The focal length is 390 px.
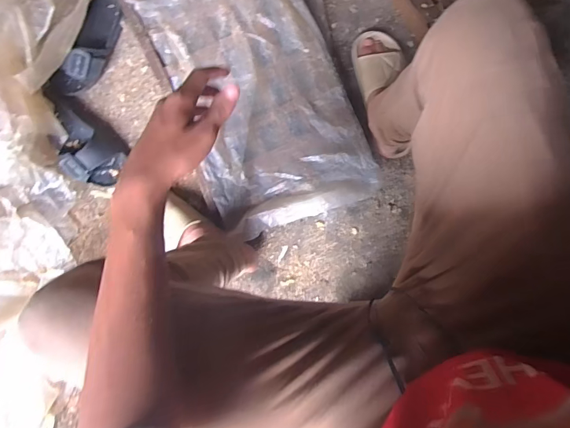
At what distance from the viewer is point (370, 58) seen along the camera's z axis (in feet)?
2.511

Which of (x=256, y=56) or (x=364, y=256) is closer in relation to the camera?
(x=256, y=56)

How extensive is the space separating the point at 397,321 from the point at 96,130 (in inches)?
29.83

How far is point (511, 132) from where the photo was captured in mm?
336

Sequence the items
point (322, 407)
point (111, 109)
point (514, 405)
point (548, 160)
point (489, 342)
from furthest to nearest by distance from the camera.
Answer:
point (111, 109) → point (322, 407) → point (489, 342) → point (548, 160) → point (514, 405)

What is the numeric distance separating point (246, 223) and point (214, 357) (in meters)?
0.424

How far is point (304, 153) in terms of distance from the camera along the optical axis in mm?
806

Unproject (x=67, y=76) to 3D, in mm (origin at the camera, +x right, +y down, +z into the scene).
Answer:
(-462, -298, 831)

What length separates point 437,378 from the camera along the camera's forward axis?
0.355m

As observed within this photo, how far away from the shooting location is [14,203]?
83.5 centimetres

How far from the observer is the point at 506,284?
359mm

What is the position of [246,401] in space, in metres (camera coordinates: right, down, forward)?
(-0.036, 0.183, 0.416)

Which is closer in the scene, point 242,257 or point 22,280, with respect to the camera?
point 242,257

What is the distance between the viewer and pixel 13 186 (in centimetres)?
82.1

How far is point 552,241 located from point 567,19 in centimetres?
70.0

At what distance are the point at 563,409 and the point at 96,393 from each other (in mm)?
346

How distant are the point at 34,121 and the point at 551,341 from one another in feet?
3.040

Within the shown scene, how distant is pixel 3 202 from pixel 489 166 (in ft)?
2.908

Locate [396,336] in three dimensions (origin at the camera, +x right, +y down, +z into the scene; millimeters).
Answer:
(117, 124, 411)

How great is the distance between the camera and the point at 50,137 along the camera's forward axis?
2.784 ft

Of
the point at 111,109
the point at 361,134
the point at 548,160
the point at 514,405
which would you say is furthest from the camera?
the point at 111,109

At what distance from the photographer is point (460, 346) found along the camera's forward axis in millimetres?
382

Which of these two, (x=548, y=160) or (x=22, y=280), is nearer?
(x=548, y=160)
